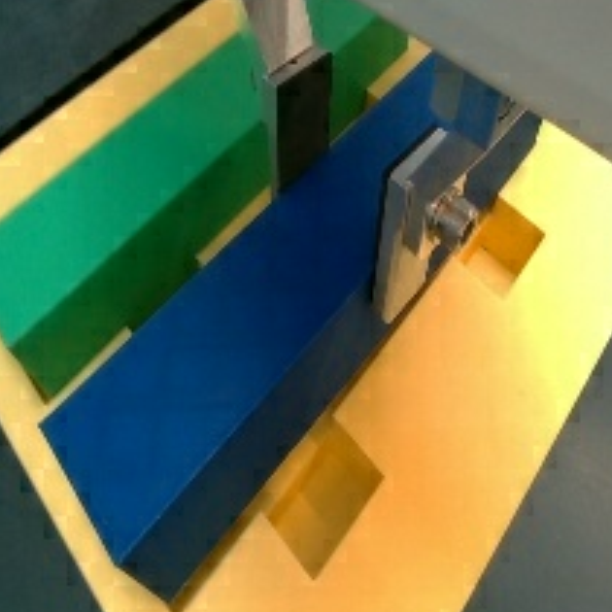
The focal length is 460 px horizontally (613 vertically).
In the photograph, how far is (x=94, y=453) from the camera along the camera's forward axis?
0.106m

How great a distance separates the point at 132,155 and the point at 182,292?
0.062 metres

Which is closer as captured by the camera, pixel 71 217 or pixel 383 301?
pixel 383 301

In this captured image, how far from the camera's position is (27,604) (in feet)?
0.584

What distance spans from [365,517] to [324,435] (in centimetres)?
2.7

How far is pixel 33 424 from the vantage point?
6.12 inches

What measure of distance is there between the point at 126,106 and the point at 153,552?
0.169m

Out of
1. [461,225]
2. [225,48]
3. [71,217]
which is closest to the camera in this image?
[461,225]

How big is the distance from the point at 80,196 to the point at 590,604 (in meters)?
0.225

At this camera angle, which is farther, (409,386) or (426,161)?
(409,386)

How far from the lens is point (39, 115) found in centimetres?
29.2

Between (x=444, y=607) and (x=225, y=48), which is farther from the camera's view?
(x=225, y=48)

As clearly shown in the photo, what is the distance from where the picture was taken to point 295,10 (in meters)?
0.127

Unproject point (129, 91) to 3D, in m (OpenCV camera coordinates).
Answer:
(-0.084, -0.077, 0.222)

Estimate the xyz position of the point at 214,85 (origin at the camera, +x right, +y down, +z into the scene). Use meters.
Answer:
(-0.036, -0.064, 0.181)

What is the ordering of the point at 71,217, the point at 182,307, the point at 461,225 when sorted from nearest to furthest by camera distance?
1. the point at 461,225
2. the point at 182,307
3. the point at 71,217

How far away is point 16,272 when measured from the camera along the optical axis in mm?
147

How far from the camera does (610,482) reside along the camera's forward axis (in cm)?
19.3

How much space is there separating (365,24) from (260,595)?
171 mm

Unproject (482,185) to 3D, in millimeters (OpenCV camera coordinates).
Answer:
(64, -33, 166)

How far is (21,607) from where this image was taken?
0.583 ft

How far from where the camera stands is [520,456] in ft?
0.476

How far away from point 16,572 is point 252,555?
0.115 m
